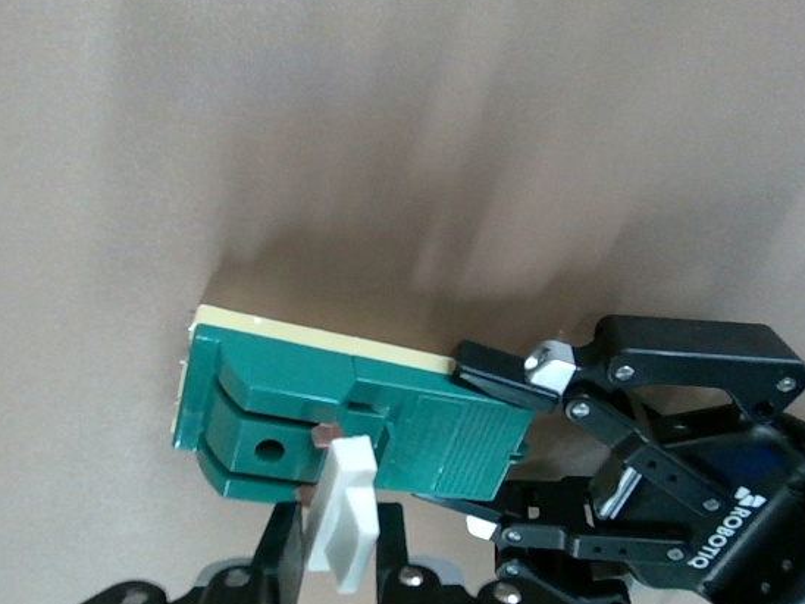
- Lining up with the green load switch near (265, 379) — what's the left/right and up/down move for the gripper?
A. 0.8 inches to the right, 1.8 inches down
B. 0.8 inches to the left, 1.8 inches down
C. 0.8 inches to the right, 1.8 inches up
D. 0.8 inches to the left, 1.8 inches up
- D. 0.8 inches to the left, 1.8 inches up
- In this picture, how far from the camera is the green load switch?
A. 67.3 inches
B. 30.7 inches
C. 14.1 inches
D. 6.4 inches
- D. 6.4 inches
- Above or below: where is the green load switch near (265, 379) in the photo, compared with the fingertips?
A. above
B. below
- A. above
